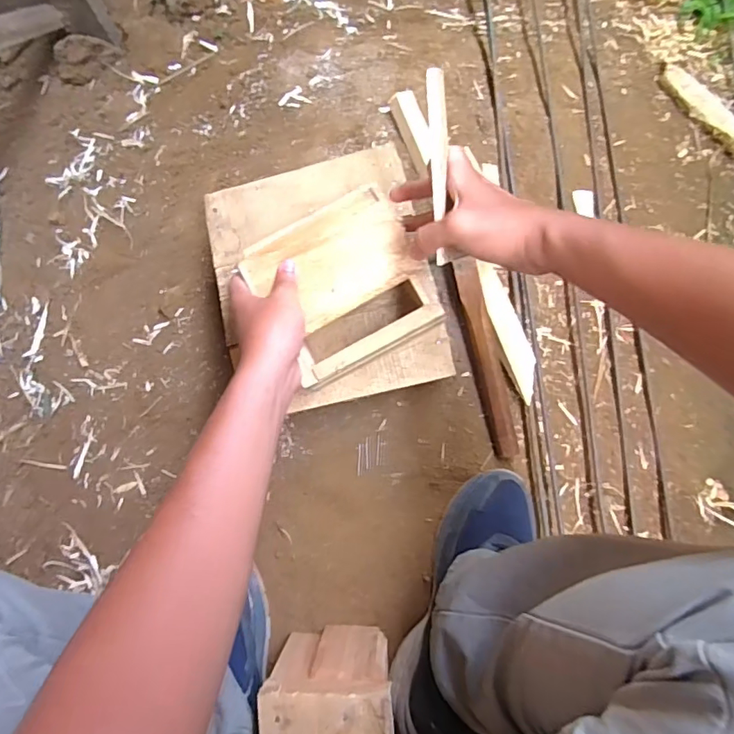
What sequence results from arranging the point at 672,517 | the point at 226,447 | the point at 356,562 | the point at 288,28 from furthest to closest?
the point at 288,28 → the point at 672,517 → the point at 356,562 → the point at 226,447

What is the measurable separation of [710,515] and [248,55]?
3.007 feet

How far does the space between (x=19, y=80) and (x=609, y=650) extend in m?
1.078

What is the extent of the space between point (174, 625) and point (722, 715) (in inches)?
10.08

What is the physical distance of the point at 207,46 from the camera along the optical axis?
771 millimetres

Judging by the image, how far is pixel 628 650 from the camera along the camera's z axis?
252mm

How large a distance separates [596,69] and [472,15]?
219 millimetres

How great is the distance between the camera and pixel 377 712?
45.3 centimetres

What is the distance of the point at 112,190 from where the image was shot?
2.408 ft

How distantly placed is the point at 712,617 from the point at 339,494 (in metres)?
0.444

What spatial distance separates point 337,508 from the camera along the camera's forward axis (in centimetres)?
62.5

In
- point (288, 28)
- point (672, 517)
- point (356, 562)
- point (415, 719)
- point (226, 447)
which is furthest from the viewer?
point (288, 28)

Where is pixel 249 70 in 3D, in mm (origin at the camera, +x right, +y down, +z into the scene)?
(-177, -441, 728)

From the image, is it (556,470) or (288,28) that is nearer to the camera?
(556,470)

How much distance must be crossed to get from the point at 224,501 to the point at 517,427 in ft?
1.454

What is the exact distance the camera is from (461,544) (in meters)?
0.575

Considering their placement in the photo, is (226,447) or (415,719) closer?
(226,447)

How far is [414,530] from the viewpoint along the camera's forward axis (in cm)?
61.8

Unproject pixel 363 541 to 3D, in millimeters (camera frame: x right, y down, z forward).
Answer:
(-6, 206, 616)

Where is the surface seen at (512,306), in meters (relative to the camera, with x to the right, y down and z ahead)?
(0.189, -0.081, 0.680)

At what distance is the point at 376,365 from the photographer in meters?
0.546

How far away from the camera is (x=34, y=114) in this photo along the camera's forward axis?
0.788 metres
